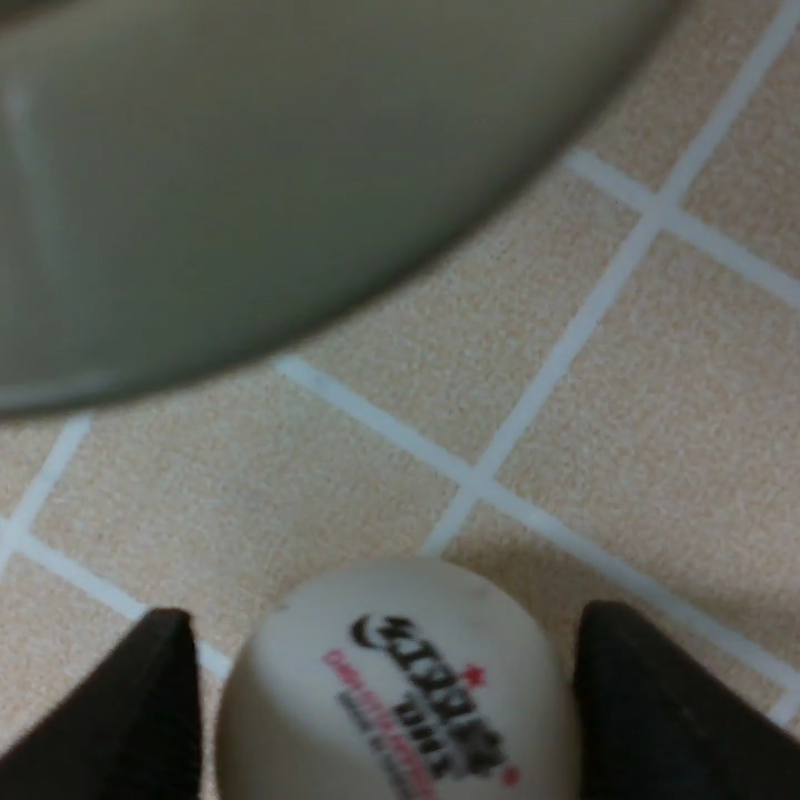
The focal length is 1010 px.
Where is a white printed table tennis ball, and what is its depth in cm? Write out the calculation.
Location: (396, 690)
Endpoints: (229, 678), (563, 678)
Size in pixels = 563 - 229 = 334 px
Real size ≈ 3.5 cm
Distance from the camera = focal length * real size / size in pixels = 1010 * 3.5 / 334 = 10.6 cm
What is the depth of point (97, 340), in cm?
12.9
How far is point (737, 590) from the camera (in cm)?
12.6
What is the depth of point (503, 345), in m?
0.125
